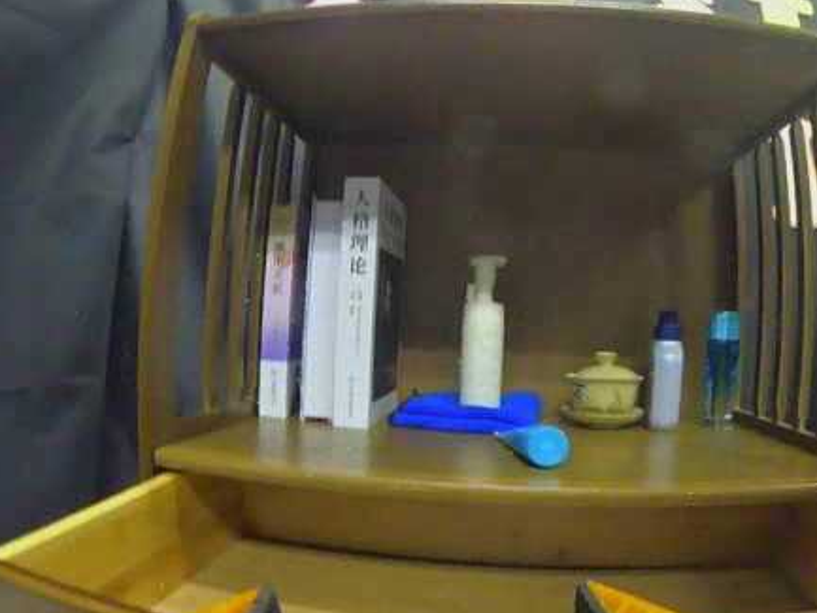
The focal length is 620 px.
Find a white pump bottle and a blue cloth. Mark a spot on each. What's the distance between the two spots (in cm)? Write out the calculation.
White pump bottle: pixel (487, 323), depth ≈ 62.9 cm
Blue cloth: pixel (429, 412), depth ≈ 59.9 cm
Offset across the image ≈ 11.6 cm
Depth offset = 62.9 − 59.9 = 3.0 cm
Straight-line distance = √(offset across the image² + depth offset²) = √(11.6² + 3.0²) = 12.0 cm
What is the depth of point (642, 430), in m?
0.590
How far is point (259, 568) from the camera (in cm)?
45.4
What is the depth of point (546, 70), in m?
0.487
